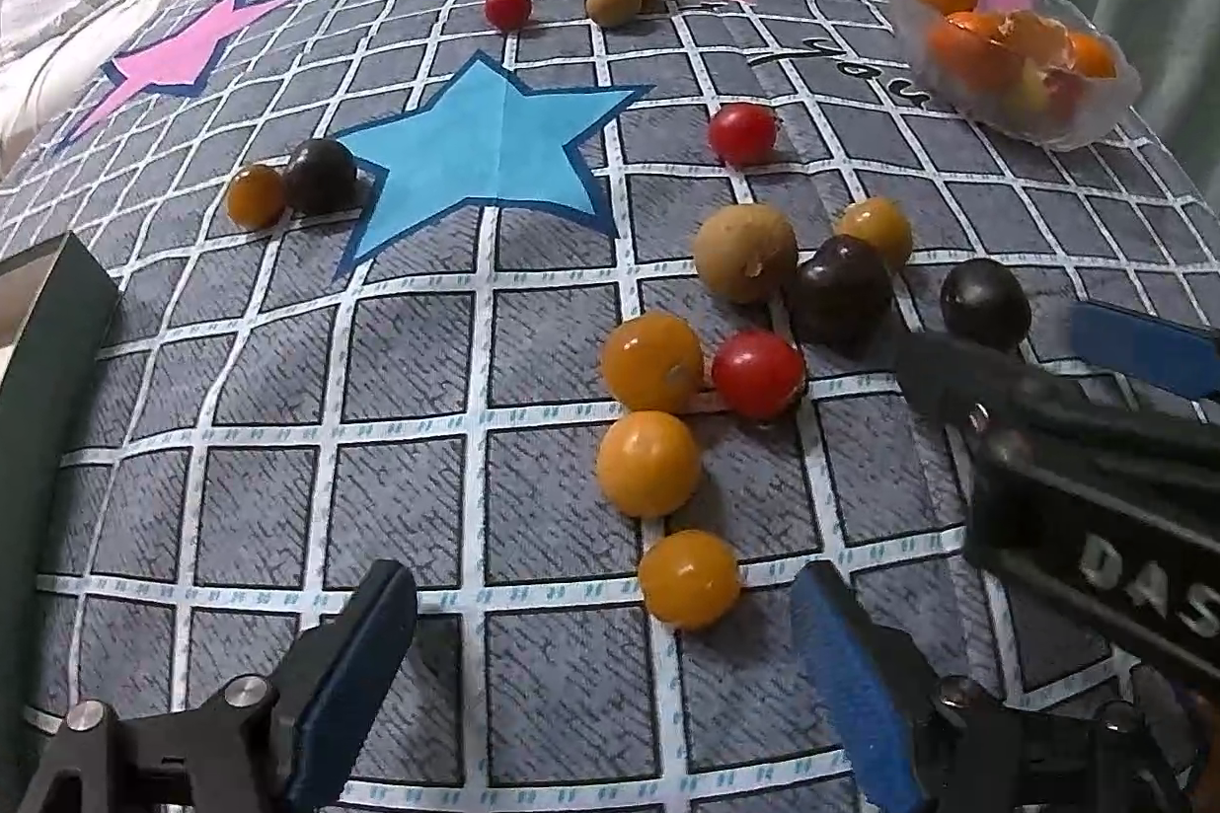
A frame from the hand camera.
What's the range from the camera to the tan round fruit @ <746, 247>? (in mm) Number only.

142

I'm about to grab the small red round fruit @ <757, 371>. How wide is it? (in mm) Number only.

21

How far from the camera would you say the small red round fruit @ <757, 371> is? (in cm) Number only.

13.1

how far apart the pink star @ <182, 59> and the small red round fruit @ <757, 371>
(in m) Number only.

0.435

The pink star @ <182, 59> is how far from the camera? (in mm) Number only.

297

